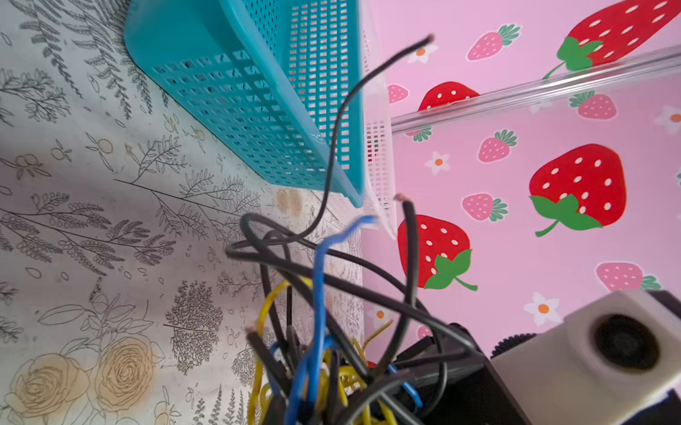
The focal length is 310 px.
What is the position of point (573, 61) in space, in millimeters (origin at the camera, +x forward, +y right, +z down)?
(758, 503, -304)

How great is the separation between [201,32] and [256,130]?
3.31 inches

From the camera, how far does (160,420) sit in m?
0.177

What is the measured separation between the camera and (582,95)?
79.1 centimetres

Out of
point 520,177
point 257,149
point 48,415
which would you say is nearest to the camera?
point 48,415

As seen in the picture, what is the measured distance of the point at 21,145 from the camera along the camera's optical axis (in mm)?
130

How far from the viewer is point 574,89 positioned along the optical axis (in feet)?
2.590

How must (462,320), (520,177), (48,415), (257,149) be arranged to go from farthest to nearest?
(520,177) → (462,320) → (257,149) → (48,415)

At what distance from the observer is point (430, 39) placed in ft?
2.182

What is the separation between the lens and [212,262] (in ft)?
0.801

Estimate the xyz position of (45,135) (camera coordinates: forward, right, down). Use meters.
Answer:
(0.141, -0.149, -0.036)

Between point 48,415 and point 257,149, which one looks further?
point 257,149

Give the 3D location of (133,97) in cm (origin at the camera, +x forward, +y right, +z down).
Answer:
(19.3, -13.8, -7.1)

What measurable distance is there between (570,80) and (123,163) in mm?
928

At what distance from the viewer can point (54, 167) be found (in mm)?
142

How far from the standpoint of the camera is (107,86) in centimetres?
17.6

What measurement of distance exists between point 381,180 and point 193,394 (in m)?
0.503

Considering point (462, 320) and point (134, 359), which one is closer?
point (134, 359)

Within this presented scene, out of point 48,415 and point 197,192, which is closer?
point 48,415

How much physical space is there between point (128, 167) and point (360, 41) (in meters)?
0.342

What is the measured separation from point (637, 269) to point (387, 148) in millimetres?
525

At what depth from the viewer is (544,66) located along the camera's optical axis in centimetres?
76.8

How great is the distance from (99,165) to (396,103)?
76.9cm
